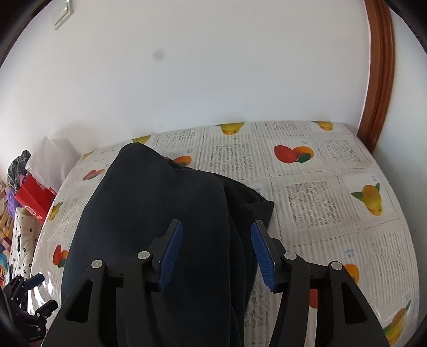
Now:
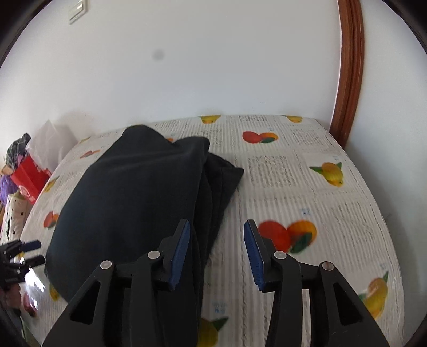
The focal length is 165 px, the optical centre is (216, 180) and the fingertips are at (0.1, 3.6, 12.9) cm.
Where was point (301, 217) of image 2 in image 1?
[346, 260]
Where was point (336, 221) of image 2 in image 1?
[375, 258]
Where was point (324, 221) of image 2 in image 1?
[365, 261]
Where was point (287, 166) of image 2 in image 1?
[329, 195]
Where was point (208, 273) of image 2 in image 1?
[251, 332]
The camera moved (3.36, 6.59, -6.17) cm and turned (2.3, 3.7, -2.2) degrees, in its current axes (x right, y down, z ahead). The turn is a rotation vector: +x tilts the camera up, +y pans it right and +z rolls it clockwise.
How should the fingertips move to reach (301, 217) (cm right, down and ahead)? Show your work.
Match in image 1: (346, 260)
Lens distortion: too large to triangulate
Estimated depth ≈ 22.0 cm
Right of the camera ≈ 12.7 cm
Down from the camera ≈ 5.4 cm
From the fingertips = (right, down, depth) - fingertips = (12.7, 5.4, 22.0) - (0.1, 3.6, 12.9) = (12.6, 1.8, 9.1) cm
Between the fingers? no
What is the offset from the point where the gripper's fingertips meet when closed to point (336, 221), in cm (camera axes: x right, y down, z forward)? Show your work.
Match in image 1: (375, 258)
Lens distortion: too large to triangulate
Estimated depth ≈ 20.5 cm
Right of the camera ≈ 18.9 cm
Down from the camera ≈ 6.4 cm
From the fingertips = (right, down, depth) - fingertips = (18.9, 6.4, 20.5) - (0.1, 3.6, 12.9) = (18.8, 2.8, 7.6) cm
Between the fingers? no
